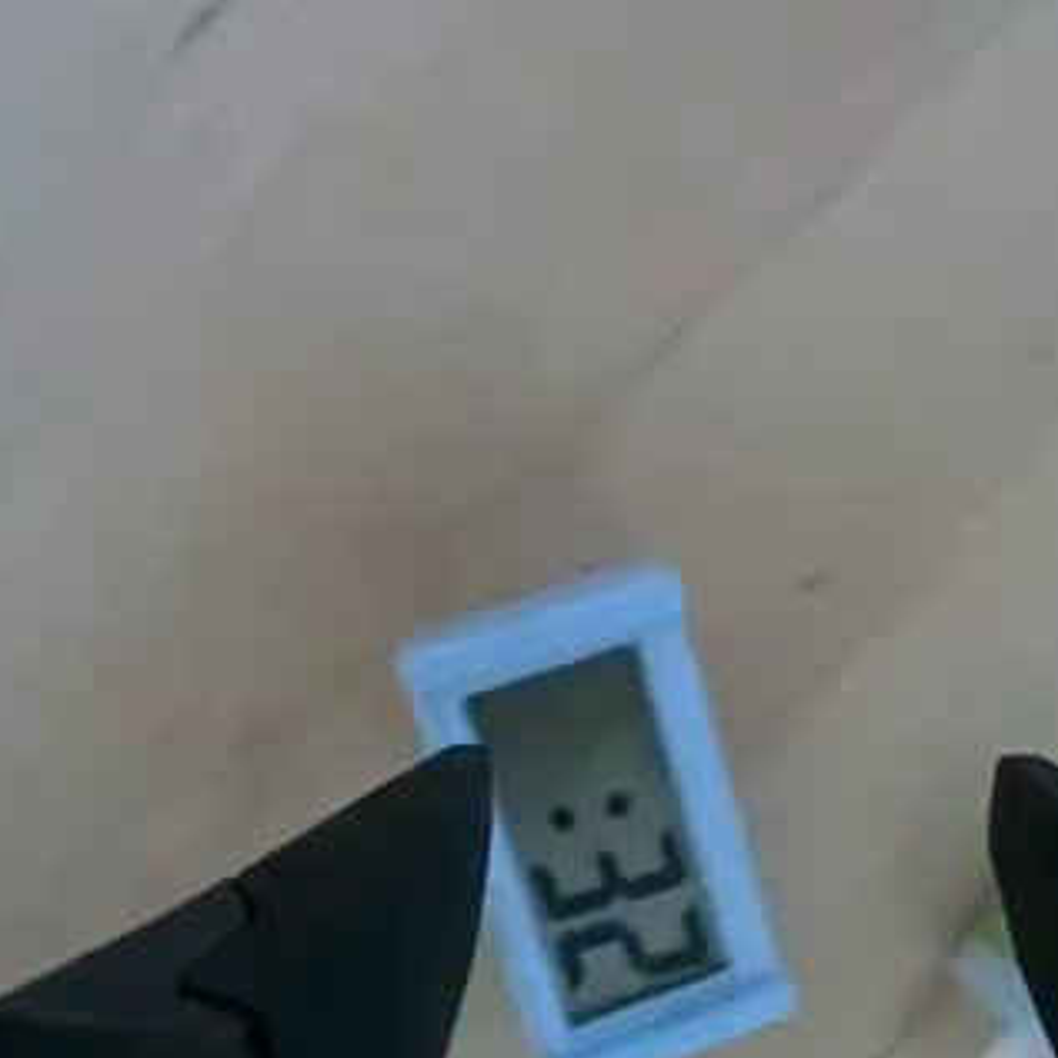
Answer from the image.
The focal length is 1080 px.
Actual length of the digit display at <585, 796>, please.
4.6cm

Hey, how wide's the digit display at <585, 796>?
2.3cm

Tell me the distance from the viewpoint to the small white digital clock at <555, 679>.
13.6cm

